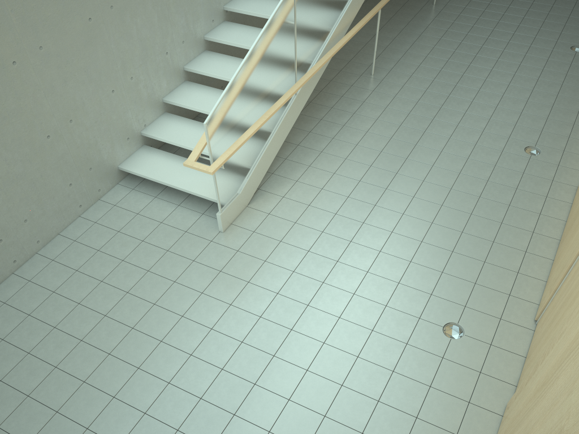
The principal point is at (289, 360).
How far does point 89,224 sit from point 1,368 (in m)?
1.89

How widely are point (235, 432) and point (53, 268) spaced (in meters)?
2.68

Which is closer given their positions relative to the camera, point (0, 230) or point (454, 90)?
point (0, 230)

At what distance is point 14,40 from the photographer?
13.0 ft

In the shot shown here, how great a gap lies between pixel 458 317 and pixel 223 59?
171 inches

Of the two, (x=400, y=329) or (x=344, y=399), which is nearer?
(x=344, y=399)

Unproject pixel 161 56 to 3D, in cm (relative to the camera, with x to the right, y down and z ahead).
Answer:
(-145, -344, 544)

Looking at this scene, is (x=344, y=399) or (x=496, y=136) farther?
(x=496, y=136)

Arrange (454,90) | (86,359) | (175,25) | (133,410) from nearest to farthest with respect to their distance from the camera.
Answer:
(133,410)
(86,359)
(175,25)
(454,90)

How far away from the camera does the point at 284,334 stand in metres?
4.28

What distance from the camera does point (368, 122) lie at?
6175 mm

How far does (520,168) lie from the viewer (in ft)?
18.2

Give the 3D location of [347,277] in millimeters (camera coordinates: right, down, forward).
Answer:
(562, -810, 4655)

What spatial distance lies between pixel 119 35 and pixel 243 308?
309 centimetres

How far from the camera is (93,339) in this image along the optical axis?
430cm

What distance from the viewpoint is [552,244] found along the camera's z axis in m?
4.84

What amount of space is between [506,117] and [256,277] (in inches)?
163

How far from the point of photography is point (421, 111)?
6.30m

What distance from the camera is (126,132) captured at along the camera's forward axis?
17.8 feet

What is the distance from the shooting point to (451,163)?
5.65 meters

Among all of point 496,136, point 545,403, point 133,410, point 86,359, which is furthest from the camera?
point 496,136

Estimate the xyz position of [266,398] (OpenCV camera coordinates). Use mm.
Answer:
(-191, 310, 3915)

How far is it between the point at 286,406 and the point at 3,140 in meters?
3.39
